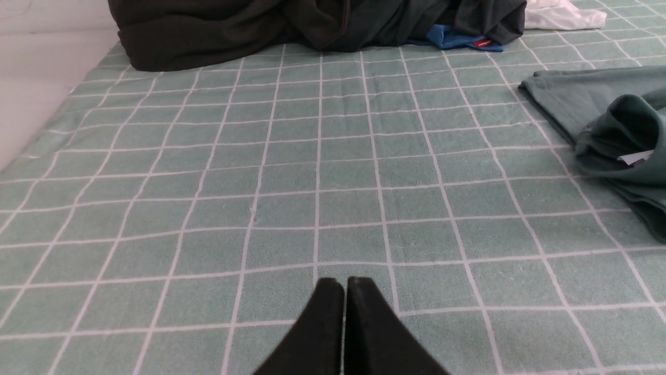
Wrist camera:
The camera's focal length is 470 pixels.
I'm trying to figure out if the point at (425,77) or the point at (499,129) is closer to the camera. Which?
Answer: The point at (499,129)
Of the point at (161,70) and the point at (53,260), which sits deeper in the scene?
Answer: The point at (161,70)
I need to know: is the point at (102,33) over 300 millimetres from the camera? Write 1 for yes and 0 for no.
Answer: 1
